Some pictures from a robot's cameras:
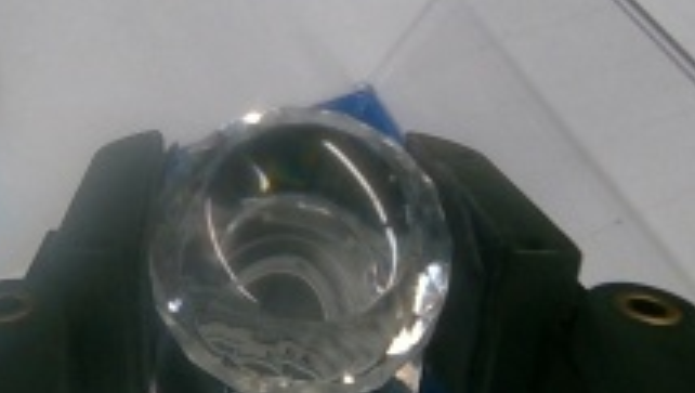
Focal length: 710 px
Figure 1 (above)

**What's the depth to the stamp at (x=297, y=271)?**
Its depth is about 0.090m.

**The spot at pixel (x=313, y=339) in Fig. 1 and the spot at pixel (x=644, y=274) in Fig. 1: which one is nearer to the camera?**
Pretty sure it's the spot at pixel (x=313, y=339) in Fig. 1.

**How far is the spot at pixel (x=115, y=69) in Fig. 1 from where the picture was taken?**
Its depth is about 0.265m.

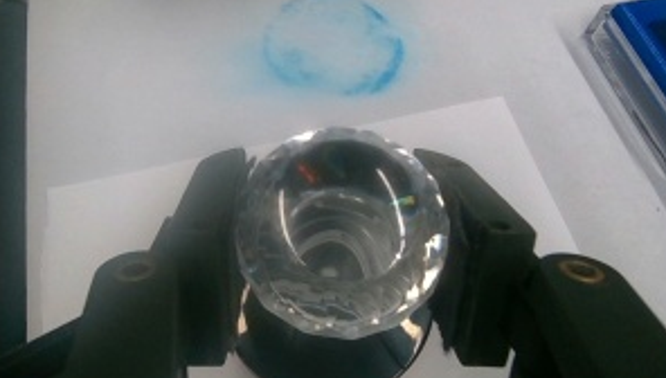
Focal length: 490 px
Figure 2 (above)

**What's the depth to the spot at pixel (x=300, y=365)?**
Somewhere near 0.092m.

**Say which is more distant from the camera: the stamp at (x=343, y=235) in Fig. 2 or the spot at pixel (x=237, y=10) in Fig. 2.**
The farther one is the spot at pixel (x=237, y=10) in Fig. 2.

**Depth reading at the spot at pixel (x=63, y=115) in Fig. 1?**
About 0.249m.

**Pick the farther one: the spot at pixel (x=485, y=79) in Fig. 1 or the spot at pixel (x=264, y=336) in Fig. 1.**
It's the spot at pixel (x=485, y=79) in Fig. 1.

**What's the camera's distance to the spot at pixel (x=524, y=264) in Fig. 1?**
0.079m, roughly.

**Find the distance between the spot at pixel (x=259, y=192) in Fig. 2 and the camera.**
I'd say 0.087m.

